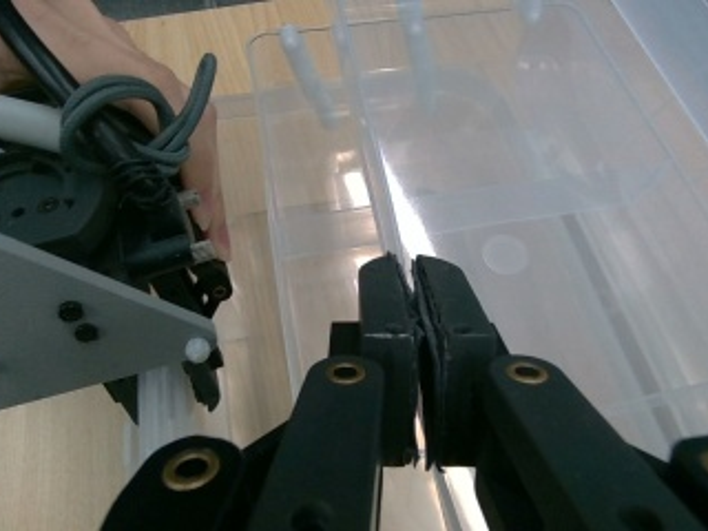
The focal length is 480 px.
Taking depth into account, what's the distance between the point at (51, 275) and the point at (403, 383)? Answer: 0.08 m
Checking: how far is the point at (375, 339) from my camera right now? Answer: 0.08 m
From this vantage point, how far off is the point at (76, 425)? Answer: 0.28 m
Please tell me the depth of the point at (125, 226) as seen from the camera. Answer: 0.13 m
